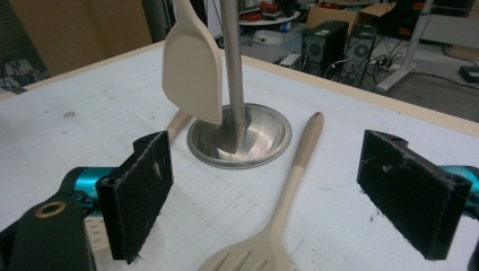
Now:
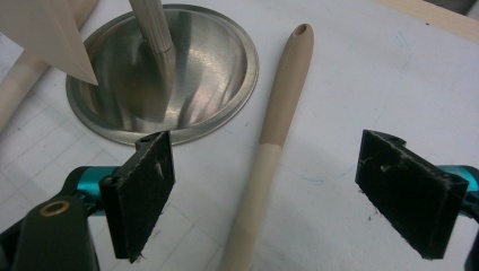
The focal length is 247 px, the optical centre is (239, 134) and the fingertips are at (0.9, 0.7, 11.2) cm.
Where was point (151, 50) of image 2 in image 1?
[234, 122]
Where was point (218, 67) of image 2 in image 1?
[268, 132]
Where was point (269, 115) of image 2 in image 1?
[297, 154]
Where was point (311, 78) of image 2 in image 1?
[323, 139]
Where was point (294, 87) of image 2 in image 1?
[311, 141]
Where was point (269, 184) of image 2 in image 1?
[296, 186]
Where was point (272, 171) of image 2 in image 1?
[298, 180]
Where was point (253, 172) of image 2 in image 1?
[288, 180]
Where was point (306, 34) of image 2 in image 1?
[319, 116]
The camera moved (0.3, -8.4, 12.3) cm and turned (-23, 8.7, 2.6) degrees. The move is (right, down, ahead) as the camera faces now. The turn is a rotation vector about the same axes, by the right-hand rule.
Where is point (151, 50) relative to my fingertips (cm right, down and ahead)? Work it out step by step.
Match in image 1: (234, 122)
Lens distortion: small
Without the rotation = (234, 122) rotated by (23, -8.7, -2.6) degrees = (190, 15)
Parallax in x = 190 - 151 = 39 px
Pixels from centre = 190 - 239 = -49 px
Depth = (focal length * move right - pixels from centre * move ahead) / parallax = (247 * 0.3 - (-49) * 12.3) / 39 = (74.1 - (-602.7)) / 39 = 676.8 / 39 = 17.4 cm
Right of the camera = (x - centre x) * depth / focal length = (151 - 239) * 17.4 / 247 = -6.2 cm
Down from the camera = (y - centre y) * depth / focal length = (50 - 134) * 17.4 / 247 = -5.9 cm
Offset = (right, down, depth) - fingertips = (-6.2, -5.9, 17.4) - (0.9, 0.7, 11.2) = (-7.1, -6.6, 6.2) cm
Between the fingers? no
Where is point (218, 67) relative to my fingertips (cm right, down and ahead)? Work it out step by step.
Match in image 1: (268, 132)
Lens distortion: small
Without the rotation = (268, 132) rotated by (23, -8.7, -2.6) degrees = (228, 26)
Parallax in y = 26 - 67 = -41 px
Pixels from centre = 26 - 134 = -108 px
Depth = (focal length * move down - pixels from centre * move ahead) / parallax = (247 * (-8.4) - (-108) * 12.3) / (-41) = (-2074.8 - (-1328.4)) / (-41) = -746.4 / (-41) = 18.2 cm
Right of the camera = (x - centre x) * depth / focal length = (218 - 239) * 18.2 / 247 = -1.5 cm
Down from the camera = (y - centre y) * depth / focal length = (67 - 134) * 18.2 / 247 = -4.9 cm
Offset = (right, down, depth) - fingertips = (-1.5, -4.9, 18.2) - (0.9, 0.7, 11.2) = (-2.4, -5.6, 7.0) cm
Between the fingers? no
